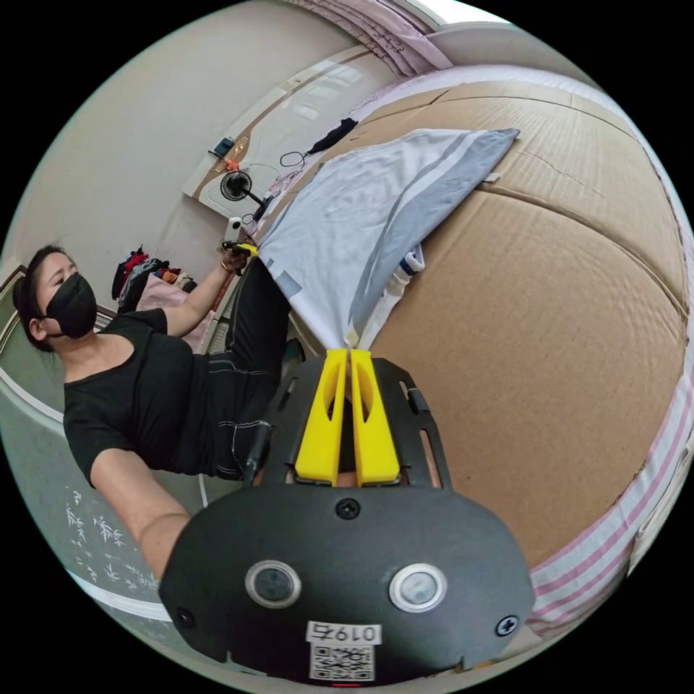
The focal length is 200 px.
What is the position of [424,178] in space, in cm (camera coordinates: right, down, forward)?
(10.4, -23.8, 20.0)

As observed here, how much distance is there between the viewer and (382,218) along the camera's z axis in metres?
0.242

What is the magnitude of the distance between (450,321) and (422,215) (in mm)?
129

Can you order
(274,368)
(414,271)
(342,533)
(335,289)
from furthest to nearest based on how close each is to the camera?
(274,368) > (335,289) > (414,271) > (342,533)

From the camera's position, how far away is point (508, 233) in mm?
135

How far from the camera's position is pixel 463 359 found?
0.147m

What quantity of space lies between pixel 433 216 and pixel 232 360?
2.003 feet

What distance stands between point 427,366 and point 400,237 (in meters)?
0.139

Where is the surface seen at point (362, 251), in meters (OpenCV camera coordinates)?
(0.020, -0.138, 0.250)

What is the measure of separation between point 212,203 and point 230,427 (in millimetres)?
1540

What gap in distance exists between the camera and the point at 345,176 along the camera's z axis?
0.377 metres

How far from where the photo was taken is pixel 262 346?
0.670 meters

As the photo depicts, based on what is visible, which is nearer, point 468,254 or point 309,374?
point 309,374

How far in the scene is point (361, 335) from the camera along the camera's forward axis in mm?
211

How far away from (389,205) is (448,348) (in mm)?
223

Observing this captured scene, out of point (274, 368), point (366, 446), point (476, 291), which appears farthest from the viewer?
point (274, 368)

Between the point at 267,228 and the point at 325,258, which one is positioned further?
the point at 267,228

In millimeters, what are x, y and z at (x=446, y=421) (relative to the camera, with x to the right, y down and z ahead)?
(77, 52, 143)

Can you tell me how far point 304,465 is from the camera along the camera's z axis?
0.199 ft

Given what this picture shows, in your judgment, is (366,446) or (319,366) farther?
(319,366)

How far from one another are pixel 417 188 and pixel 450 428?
27.6 centimetres

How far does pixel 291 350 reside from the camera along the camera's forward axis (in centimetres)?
73.9

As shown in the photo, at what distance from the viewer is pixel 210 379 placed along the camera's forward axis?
1.492 feet
